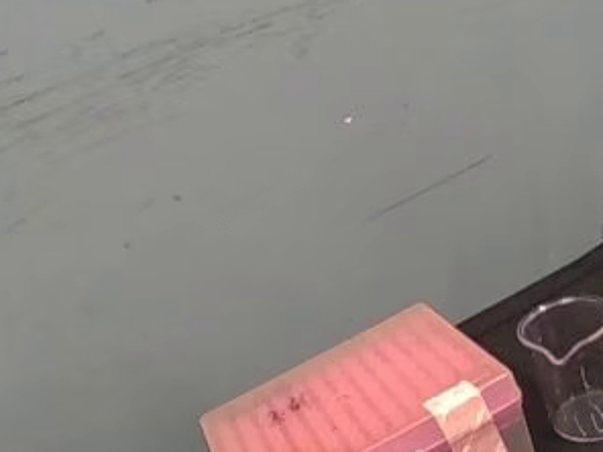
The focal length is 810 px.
Query: What's the 3D distance the spot at [365, 76] to the spot at [402, 377] in m? Reply in plain English.
Result: Close to 0.365 meters.
Query: Could you estimate how far the spot at [186, 159] is from the camera in m? Reply in plain English.
Result: It's about 0.636 meters away.
Query: Work out which of the spot at [233, 172] and the spot at [402, 377] is closer to the camera. Reply in plain English.
Result: The spot at [402, 377] is the nearer one.
